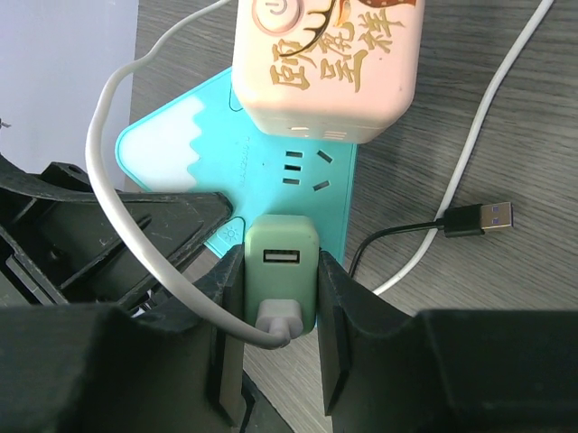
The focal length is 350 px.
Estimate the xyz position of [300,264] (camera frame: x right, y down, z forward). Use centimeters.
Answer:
(0.3, 1.6, 12.0)

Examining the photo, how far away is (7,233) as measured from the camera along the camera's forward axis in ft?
0.489

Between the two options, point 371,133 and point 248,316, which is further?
point 371,133

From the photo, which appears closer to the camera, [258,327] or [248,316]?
[248,316]

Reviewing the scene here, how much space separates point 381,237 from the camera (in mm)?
206

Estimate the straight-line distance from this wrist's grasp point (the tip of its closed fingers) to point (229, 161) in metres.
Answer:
0.051

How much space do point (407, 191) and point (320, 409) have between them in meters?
0.143

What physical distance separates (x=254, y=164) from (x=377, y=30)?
0.260 feet

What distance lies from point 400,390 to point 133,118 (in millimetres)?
488

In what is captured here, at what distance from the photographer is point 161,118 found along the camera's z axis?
0.163 metres

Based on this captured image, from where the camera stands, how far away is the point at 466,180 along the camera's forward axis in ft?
0.555

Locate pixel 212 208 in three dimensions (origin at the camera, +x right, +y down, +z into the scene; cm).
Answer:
(-3.5, -0.3, 16.0)

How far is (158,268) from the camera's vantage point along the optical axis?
83 mm

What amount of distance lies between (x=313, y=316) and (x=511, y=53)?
146mm

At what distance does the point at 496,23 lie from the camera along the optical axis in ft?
0.505

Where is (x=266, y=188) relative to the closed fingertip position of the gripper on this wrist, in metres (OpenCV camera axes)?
(-0.008, -0.030, 0.012)

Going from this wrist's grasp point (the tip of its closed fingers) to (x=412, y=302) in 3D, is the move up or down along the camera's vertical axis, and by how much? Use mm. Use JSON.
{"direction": "down", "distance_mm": 30}

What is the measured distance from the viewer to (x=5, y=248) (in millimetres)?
155

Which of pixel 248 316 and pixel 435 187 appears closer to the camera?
pixel 248 316

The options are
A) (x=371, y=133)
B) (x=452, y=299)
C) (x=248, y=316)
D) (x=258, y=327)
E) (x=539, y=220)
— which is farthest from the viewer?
(x=452, y=299)

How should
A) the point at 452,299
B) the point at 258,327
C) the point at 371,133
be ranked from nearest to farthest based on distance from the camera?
the point at 258,327 → the point at 371,133 → the point at 452,299

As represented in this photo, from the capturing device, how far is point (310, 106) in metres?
0.106

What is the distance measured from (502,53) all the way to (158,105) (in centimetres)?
34.4

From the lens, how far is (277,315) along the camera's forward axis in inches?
4.42

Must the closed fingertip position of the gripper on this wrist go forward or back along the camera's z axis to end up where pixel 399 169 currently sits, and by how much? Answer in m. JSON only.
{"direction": "forward", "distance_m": 0.044}

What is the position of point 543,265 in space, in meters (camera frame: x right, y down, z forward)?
(0.109, 0.021, 0.150)

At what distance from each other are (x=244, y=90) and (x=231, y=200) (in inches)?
2.61
